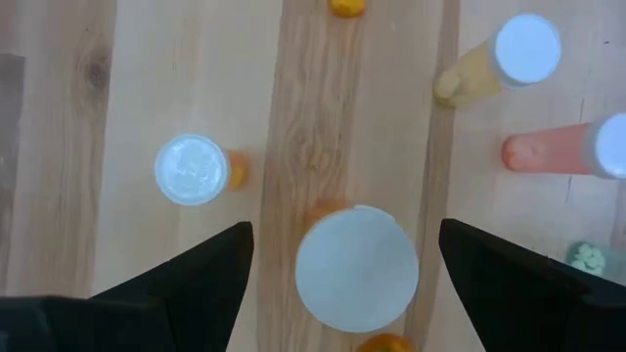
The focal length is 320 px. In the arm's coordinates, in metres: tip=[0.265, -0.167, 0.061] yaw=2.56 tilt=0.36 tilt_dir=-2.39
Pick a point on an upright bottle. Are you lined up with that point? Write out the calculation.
Upright bottle: pixel (357, 266)
Spot straight below the gripper: (342, 231)
Offset right in the picture ≈ 0.006 m
Offset up in the picture ≈ -0.013 m
Picture right, in the arm's axes = (cos(yaw), sin(yaw)) = (cos(2.56), sin(2.56)) = (-0.836, 0.549)
Picture up, in the arm's axes = (-sin(yaw), cos(yaw)) = (-0.549, -0.836)
Move = offset right × picture right + offset up × picture up = 0.006 × (-0.836, 0.549) + (-0.013) × (-0.549, -0.836) = (0.002, 0.014) m
Target = tip + move = (0.265, -0.167) + (0.002, 0.014) = (0.267, -0.153) m
Length of the move = √(0.002² + 0.014²) = 0.014 m
Lined up (within 0.02 m)? 0.014 < 0.02, so yes
